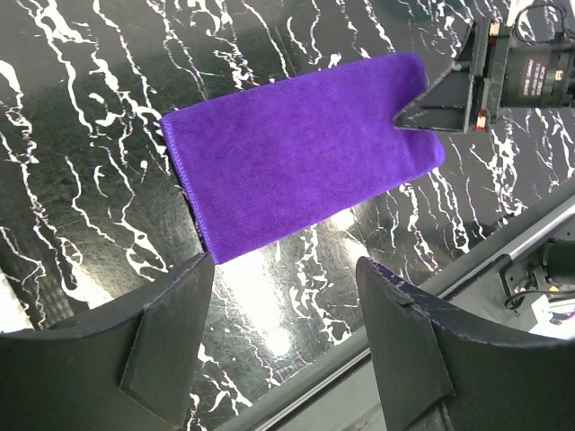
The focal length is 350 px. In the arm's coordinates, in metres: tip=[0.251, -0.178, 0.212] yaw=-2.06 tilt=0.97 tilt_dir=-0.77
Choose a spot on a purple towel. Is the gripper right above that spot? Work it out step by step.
Purple towel: at (272, 157)
Spot straight below the gripper: (206, 247)
Error right in the picture ≈ 0.058 m
Error up in the picture ≈ 0.089 m
Picture right, in the arm's axes = (cos(yaw), sin(yaw)) = (cos(-2.06), sin(-2.06)) = (-0.470, -0.883)
Picture up, in the arm's axes = (-sin(yaw), cos(yaw)) = (0.883, -0.470)
Move = error right × picture right + error up × picture up = 0.058 × (-0.470, -0.883) + 0.089 × (0.883, -0.470) = (0.051, -0.093) m
Goal = tip + move = (0.251, -0.178) + (0.051, -0.093) = (0.302, -0.271) m
Length of the move = √(0.051² + (-0.093)²) = 0.106 m
Lined up (within 0.02 m)? 0.106 ≥ 0.02, so no
